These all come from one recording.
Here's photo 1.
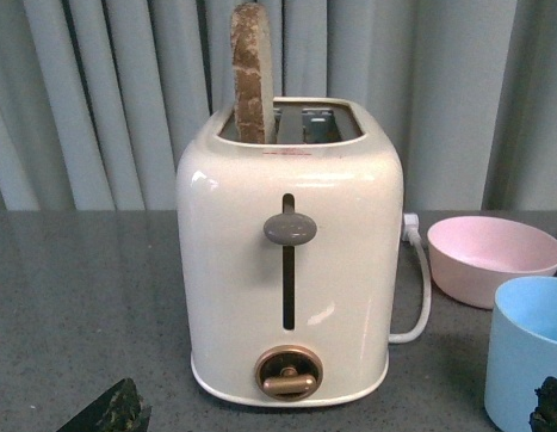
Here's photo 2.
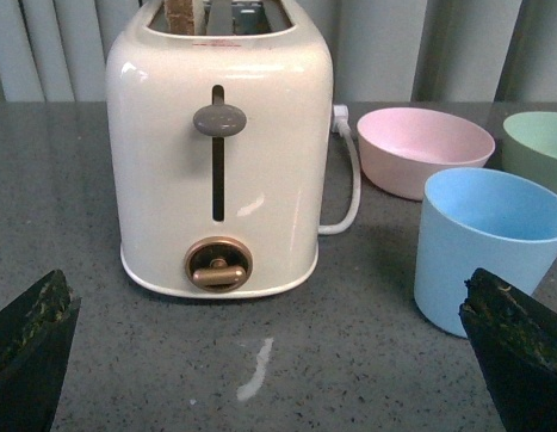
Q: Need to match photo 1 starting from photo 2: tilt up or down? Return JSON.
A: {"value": "up"}
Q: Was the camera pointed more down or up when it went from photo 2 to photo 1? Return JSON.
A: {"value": "up"}
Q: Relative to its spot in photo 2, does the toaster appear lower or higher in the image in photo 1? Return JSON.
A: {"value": "lower"}
